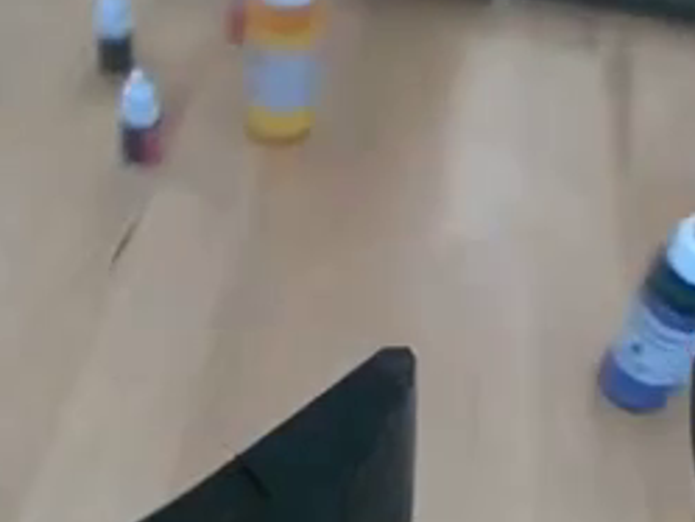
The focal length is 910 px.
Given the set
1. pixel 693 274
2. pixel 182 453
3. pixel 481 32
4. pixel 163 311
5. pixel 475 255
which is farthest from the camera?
pixel 481 32

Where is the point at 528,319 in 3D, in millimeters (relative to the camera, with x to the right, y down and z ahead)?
(84, 27, 408)

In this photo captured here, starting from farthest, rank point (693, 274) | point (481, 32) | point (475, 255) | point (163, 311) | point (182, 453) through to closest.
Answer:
point (481, 32) > point (475, 255) > point (163, 311) > point (182, 453) > point (693, 274)

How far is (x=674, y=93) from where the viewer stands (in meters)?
0.542

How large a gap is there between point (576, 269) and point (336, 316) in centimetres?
12.1

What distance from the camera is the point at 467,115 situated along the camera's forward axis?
50.5 cm

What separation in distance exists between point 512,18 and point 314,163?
7.87 inches

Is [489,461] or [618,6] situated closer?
[489,461]

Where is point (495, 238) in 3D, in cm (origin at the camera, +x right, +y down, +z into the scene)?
(7.4, -1.1, 44.1)

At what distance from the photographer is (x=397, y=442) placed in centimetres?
8.9

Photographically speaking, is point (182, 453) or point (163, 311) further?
point (163, 311)

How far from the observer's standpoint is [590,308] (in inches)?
16.34

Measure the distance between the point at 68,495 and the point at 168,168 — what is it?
0.173m

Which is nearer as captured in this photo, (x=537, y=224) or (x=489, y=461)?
(x=489, y=461)

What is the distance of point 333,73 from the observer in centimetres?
51.9

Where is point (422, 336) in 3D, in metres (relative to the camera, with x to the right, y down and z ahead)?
(0.034, 0.033, 0.397)

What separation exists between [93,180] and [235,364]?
0.414 feet

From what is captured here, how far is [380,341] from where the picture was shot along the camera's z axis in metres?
0.393

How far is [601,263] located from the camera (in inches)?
17.16

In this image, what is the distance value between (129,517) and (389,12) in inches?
14.06

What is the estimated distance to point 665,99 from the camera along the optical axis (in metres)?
0.537

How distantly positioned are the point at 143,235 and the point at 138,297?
0.036 m

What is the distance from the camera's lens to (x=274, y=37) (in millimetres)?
432
